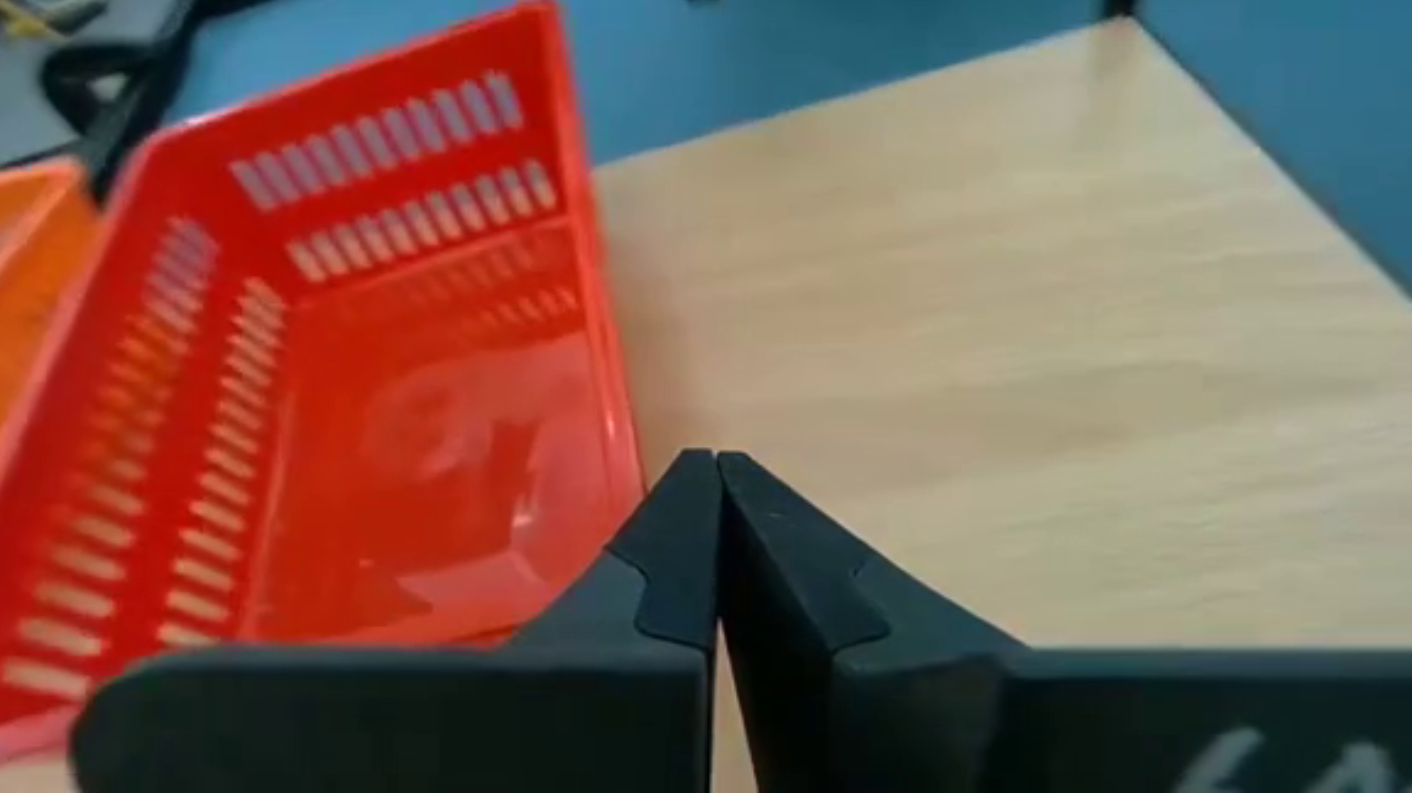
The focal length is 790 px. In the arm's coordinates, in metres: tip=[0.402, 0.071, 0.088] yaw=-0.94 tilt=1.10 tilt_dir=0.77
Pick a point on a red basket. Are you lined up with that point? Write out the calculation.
Red basket: pixel (321, 461)
Spot straight below the gripper: (772, 639)
Error right in the picture ≈ -0.114 m
Error up in the picture ≈ 0.064 m
Picture right, in the arm's axes = (cos(yaw), sin(yaw)) = (cos(-0.94), sin(-0.94)) = (0.590, -0.808)
Picture up, in the arm's axes = (-sin(yaw), cos(yaw)) = (0.808, 0.590)
Move = error right · picture right + error up · picture up = -0.114 · (0.590, -0.808) + 0.064 · (0.808, 0.590) = (-0.016, 0.130) m
New position = tip + move = (0.402, 0.071) + (-0.016, 0.130) = (0.386, 0.201) m
Length of the move = √((-0.016)² + 0.130²) = 0.131 m
Lined up (within 0.02 m)? 0.131 ≥ 0.02, so no
